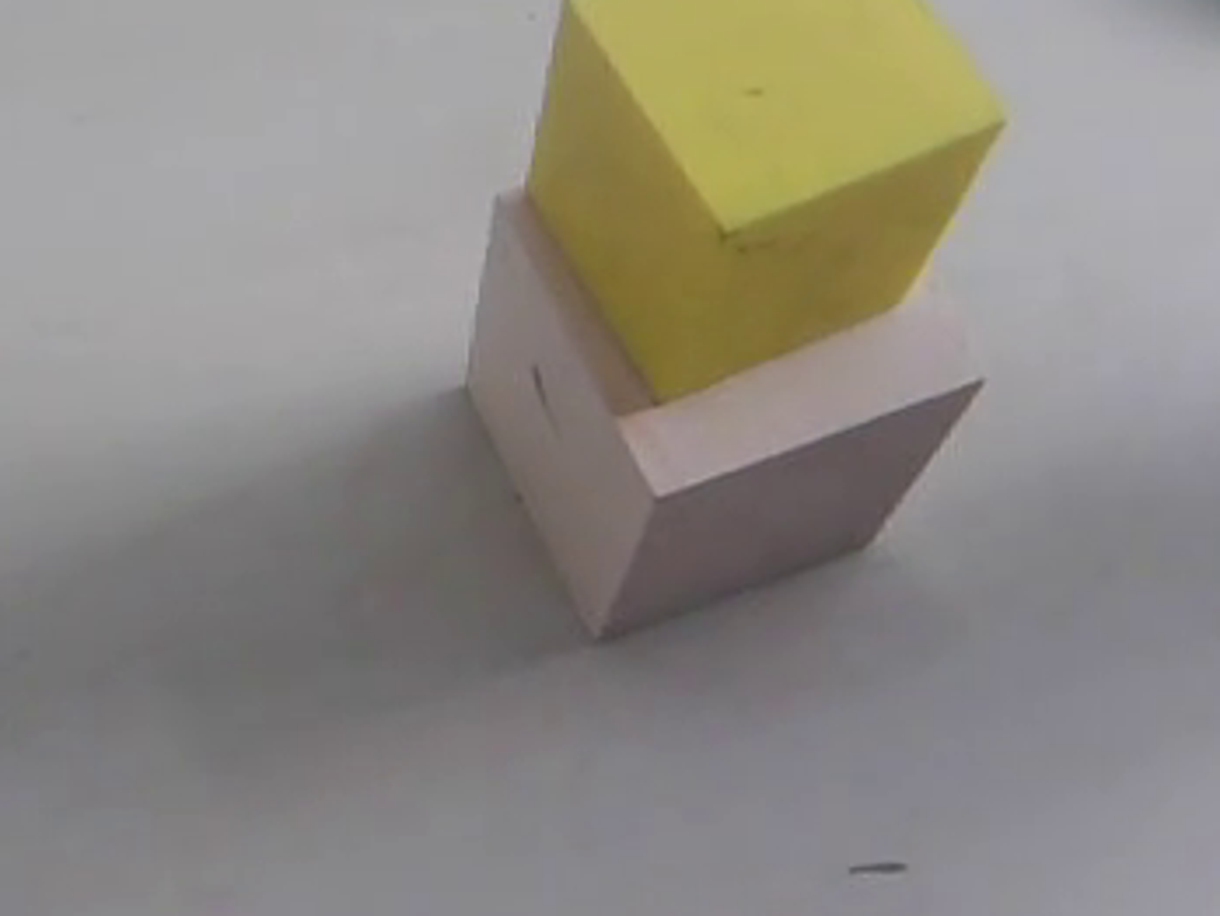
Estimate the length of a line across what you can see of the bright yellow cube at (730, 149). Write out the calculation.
Real size ~ 8.6 cm
Edge pixels: (548, 225), (964, 53)
Apparent size = sqrt((964 - 548)**2 + (225 - 53)**2) = 450 px
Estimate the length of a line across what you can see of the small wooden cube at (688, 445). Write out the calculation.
Real size ~ 10.5 cm
Edge pixels: (472, 393), (900, 496)
Apparent size = sqrt((900 - 472)**2 + (496 - 393)**2) = 440 px
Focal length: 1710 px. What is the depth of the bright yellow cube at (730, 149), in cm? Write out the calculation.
Distance = focal length * real size / apparent size = 1710 * 8.6 / 450 = 32.7 cm
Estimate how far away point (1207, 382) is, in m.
0.453
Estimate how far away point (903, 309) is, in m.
0.365
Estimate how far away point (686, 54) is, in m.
0.313
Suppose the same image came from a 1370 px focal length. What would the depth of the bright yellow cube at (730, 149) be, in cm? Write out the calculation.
Distance = focal length * real size / apparent size = 1370 * 8.6 / 450 = 26.2 cm
